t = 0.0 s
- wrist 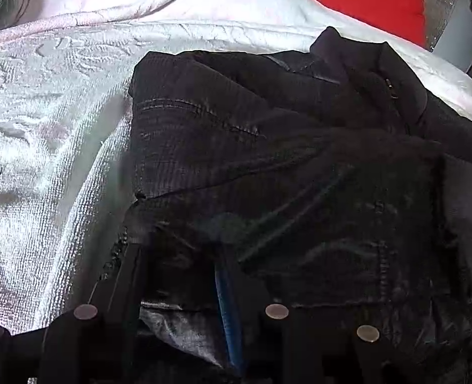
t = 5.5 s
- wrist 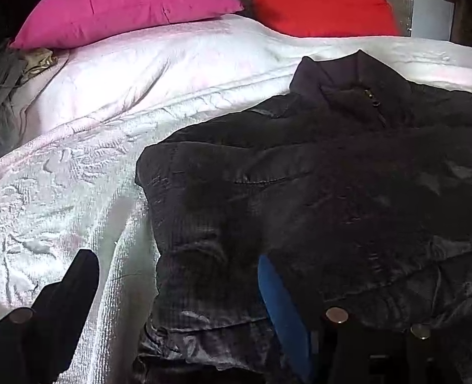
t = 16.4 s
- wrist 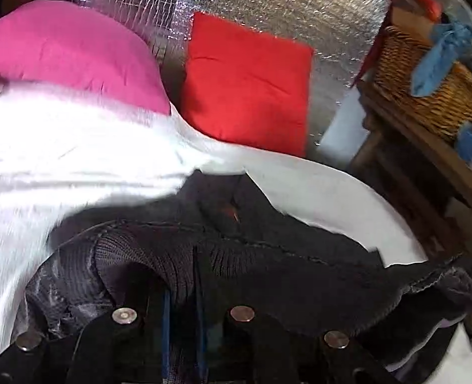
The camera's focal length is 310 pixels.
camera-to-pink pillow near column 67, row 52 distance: 41 cm
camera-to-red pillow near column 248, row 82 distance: 83 cm
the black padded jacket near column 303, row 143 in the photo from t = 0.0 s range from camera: 17 cm
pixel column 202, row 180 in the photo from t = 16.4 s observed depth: 54 cm
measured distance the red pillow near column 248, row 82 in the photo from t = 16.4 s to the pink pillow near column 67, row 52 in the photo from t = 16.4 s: 53 cm
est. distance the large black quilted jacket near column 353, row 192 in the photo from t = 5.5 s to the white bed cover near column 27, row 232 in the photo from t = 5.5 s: 30 cm
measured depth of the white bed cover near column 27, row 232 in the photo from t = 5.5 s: 26 cm
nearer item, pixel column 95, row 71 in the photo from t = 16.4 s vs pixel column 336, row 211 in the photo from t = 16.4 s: pixel column 95, row 71 in the photo from t = 16.4 s
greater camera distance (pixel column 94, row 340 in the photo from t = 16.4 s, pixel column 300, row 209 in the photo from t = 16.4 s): pixel column 300, row 209 in the photo from t = 16.4 s
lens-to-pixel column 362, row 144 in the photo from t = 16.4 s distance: 129 cm
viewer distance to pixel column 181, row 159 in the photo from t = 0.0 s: 15 cm
